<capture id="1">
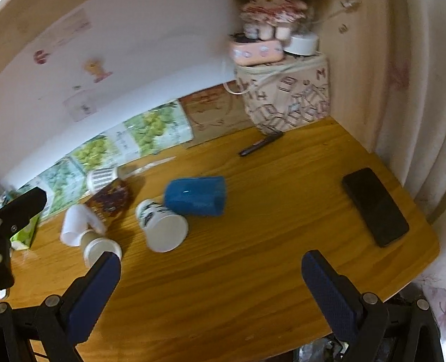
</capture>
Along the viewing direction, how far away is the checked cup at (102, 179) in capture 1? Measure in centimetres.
Approximately 46.5 centimeters.

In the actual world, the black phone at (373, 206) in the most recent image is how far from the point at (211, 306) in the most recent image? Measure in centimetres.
Approximately 31.6 centimeters.

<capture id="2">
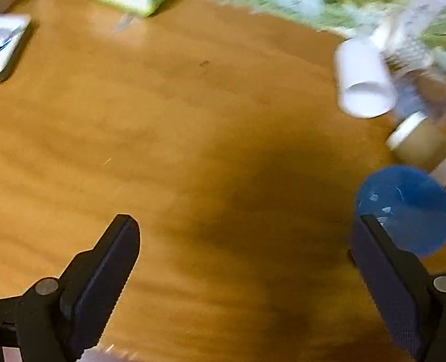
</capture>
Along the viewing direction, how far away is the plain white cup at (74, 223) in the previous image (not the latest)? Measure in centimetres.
Approximately 40.3 centimeters.

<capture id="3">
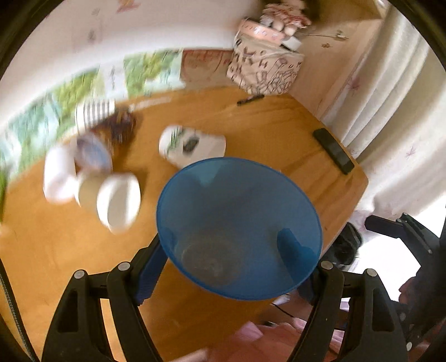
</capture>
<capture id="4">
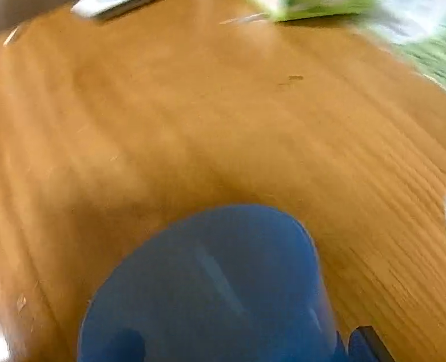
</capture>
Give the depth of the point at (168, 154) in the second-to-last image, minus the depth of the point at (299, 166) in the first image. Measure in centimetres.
-19.1 centimeters.

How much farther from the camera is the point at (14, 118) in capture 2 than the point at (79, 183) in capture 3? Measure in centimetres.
8.6 centimeters.

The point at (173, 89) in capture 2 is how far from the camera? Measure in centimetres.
Approximately 30.9 centimeters.

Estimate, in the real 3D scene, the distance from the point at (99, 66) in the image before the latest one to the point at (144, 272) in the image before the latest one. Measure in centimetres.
Approximately 43.4 centimeters.

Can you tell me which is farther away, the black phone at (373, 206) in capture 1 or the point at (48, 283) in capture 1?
The point at (48, 283) in capture 1.

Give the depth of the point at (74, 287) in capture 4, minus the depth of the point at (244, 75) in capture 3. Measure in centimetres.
-23.8 centimeters.

